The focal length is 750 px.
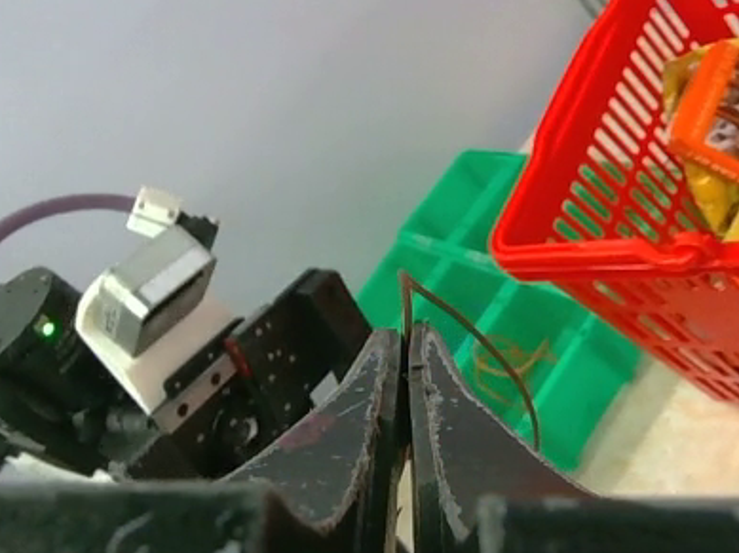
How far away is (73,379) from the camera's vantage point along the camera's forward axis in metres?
0.345

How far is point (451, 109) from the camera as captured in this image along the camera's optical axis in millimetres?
995

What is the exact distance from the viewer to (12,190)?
0.822 meters

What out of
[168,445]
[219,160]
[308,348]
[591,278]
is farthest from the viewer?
[219,160]

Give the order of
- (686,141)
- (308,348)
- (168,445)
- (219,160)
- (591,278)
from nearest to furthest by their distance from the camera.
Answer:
(168,445)
(308,348)
(591,278)
(686,141)
(219,160)

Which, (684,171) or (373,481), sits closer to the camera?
(373,481)

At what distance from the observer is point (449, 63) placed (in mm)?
978

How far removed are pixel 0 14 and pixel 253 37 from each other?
261 mm

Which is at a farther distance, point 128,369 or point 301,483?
point 128,369

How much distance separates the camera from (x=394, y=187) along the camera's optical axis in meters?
0.990

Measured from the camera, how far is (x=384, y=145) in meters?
0.971

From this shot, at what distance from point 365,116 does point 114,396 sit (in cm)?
65.8

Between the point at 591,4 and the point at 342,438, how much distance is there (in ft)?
3.502

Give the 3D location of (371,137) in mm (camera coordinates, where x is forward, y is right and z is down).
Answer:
(962, 3, -180)

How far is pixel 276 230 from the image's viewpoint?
0.944 metres

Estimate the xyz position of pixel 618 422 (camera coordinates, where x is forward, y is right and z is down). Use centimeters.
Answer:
(61.6, 20.9, 12.3)

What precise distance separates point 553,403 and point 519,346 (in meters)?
0.107

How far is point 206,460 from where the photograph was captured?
322 mm

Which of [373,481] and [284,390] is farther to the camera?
[284,390]

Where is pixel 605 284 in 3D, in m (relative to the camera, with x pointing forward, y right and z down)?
(0.435, 0.140, 0.005)

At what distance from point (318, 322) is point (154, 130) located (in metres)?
0.584

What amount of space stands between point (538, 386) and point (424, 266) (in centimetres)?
22.4

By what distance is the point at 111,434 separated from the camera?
352 millimetres
